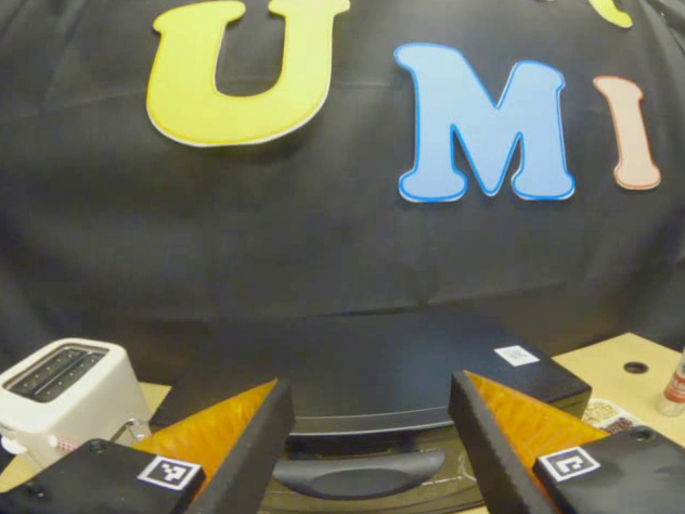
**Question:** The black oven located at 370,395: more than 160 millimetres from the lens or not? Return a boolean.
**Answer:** True

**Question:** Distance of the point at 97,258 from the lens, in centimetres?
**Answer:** Approx. 47.4 centimetres.

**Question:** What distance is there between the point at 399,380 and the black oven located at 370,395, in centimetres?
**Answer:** Approx. 3.5 centimetres.

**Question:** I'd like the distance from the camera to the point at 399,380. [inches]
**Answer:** Approx. 10.9 inches.

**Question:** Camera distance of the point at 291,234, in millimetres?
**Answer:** Approx. 513 millimetres.

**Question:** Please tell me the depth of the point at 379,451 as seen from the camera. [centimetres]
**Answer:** Approx. 20.7 centimetres.

